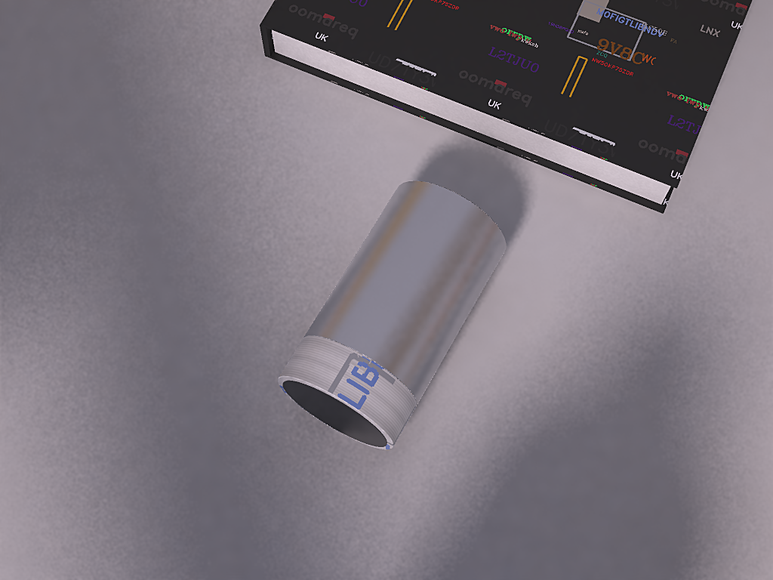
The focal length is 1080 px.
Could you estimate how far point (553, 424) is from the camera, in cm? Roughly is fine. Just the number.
28
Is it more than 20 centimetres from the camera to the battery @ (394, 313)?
Yes.
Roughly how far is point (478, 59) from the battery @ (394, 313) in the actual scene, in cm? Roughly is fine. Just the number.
9
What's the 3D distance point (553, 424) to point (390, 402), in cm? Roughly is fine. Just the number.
5
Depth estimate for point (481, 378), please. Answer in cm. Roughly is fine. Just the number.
29
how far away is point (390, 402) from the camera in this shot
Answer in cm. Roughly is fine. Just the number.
26
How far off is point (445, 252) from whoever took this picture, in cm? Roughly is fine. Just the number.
27
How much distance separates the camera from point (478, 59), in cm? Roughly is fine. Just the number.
31
